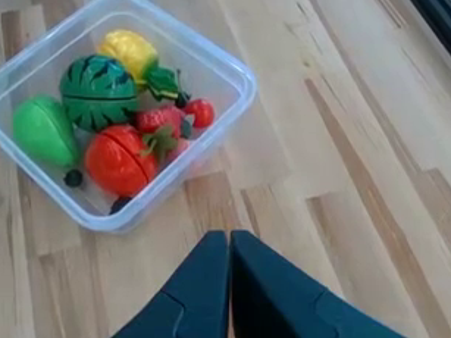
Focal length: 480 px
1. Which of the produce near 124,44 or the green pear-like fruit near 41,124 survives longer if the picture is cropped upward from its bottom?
The produce.
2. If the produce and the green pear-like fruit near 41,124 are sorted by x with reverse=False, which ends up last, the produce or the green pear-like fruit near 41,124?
The produce.
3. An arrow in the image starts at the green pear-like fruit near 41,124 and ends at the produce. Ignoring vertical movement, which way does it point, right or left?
Right.
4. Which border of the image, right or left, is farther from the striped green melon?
Right.
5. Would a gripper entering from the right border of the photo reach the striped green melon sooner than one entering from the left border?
No.
